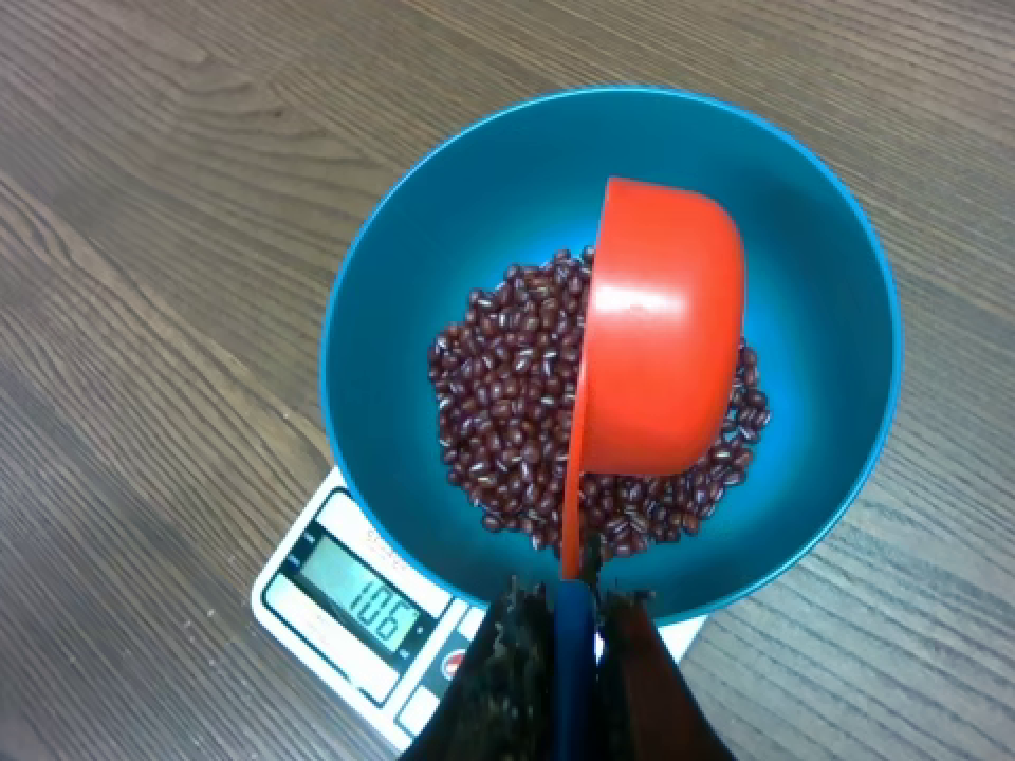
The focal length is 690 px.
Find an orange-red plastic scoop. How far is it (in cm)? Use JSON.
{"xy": [669, 271], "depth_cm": 14.0}
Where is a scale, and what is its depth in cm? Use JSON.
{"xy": [377, 630], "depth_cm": 26.4}
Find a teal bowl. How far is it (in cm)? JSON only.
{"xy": [495, 203], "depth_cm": 25.1}
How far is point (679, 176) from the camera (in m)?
0.247
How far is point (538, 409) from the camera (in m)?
0.239
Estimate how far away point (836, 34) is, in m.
0.352
